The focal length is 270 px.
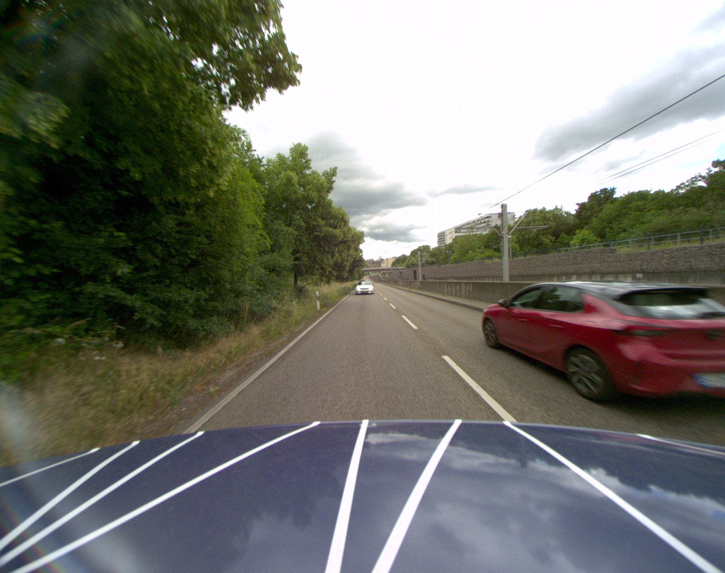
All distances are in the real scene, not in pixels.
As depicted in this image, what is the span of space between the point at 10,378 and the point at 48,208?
2.37 meters

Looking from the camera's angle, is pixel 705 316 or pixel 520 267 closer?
pixel 705 316

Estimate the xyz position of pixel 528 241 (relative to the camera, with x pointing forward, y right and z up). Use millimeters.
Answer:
(48413, 29647, 7959)

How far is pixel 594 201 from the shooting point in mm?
47349

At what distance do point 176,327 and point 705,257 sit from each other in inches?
804

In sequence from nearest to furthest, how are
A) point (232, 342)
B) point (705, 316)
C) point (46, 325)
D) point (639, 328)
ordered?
point (705, 316)
point (639, 328)
point (46, 325)
point (232, 342)

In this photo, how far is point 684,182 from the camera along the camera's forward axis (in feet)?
111

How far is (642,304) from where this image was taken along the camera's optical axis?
9.02 ft

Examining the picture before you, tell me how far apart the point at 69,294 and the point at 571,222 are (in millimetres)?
62427

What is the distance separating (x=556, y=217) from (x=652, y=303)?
6056 centimetres

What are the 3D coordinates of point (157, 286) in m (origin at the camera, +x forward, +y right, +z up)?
(5.74, -4.24, 0.01)

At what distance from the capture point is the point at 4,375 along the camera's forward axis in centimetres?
308

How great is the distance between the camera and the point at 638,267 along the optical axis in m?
15.2

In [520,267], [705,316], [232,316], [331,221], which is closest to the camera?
[705,316]

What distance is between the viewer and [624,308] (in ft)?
9.49

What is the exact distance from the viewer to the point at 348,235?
1738 cm

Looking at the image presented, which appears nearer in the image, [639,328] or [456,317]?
[639,328]

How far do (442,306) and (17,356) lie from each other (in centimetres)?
1447

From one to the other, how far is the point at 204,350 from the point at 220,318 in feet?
4.56

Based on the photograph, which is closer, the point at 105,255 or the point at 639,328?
the point at 639,328

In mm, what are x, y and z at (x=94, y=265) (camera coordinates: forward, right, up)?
(4363, -4204, 332)

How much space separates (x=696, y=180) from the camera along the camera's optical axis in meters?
32.3

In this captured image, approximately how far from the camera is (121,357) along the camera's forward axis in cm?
514
